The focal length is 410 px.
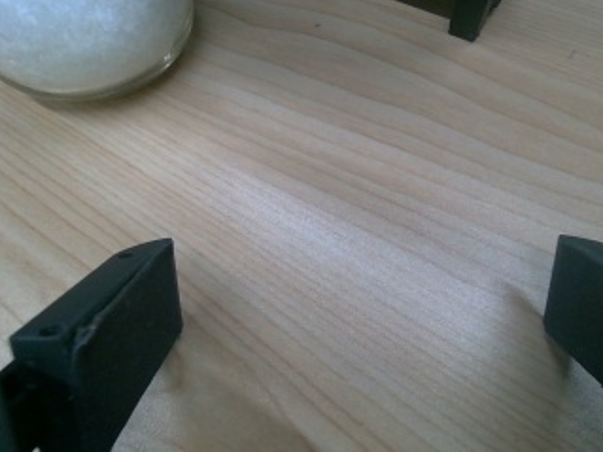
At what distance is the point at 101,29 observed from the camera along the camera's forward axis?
3.62 inches

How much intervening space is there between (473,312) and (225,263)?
0.051 metres

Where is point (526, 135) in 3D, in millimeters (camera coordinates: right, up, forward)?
(56, 22, 98)

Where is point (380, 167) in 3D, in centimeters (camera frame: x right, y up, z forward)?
(1.9, 1.4, 9.6)

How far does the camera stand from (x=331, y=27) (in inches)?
4.74

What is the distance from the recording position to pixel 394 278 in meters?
0.083

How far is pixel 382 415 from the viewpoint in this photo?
0.072m

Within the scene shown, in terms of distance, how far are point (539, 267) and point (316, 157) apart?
0.178ft

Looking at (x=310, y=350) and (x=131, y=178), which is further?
(x=131, y=178)

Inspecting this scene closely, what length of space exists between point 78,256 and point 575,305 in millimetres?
94

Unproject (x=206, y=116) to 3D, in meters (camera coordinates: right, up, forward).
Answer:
(-0.024, 0.028, 0.106)

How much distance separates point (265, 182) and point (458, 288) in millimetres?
48

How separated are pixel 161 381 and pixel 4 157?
0.229 ft

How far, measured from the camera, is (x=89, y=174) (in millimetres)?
99

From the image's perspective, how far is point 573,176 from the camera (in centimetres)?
9.2

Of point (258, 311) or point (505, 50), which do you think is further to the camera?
point (505, 50)

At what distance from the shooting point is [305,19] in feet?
0.401

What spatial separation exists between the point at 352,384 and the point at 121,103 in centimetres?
9.0

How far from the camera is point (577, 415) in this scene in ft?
0.229

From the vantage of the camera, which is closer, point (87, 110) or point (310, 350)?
point (310, 350)

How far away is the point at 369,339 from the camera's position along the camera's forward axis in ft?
0.256
